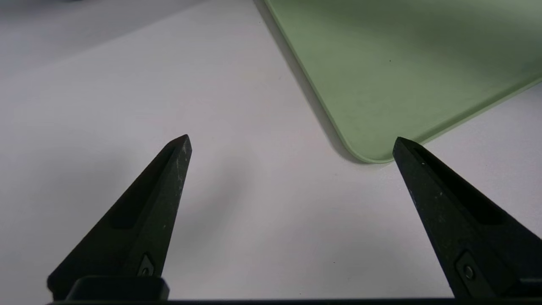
- Between point (x=336, y=22) and point (x=195, y=265), how far is it? Use centimeters. Reply in plain English.
- Between point (x=195, y=265) and point (x=336, y=22), the distance is 26.5 centimetres.
- how far away is point (x=164, y=196) from the camera in this shot
Use centimeters. Reply in plain English.
- The depth of point (x=164, y=196) is 9.1 centimetres.
- Depth to point (x=501, y=44), please. Use centimeters. Reply in plain English.
- By my estimate, point (x=501, y=44) is 28.3 centimetres from the camera.
- dist point (x=385, y=223) to point (x=515, y=176)? Use centimeters. Reply in plain English.
- The straight-line distance between point (x=385, y=223) and point (x=515, y=176) is 14.1 centimetres.
- Between point (x=195, y=265) and point (x=336, y=22), what's closest to the camera? Reply in plain English.
- Between point (x=336, y=22) and point (x=195, y=265), the nearer to the camera turns out to be point (x=195, y=265).
- Range to point (x=347, y=154)? Use centimeters. Reply in plain English.
- Measured from the camera, point (x=347, y=154) is 25.5 centimetres away.
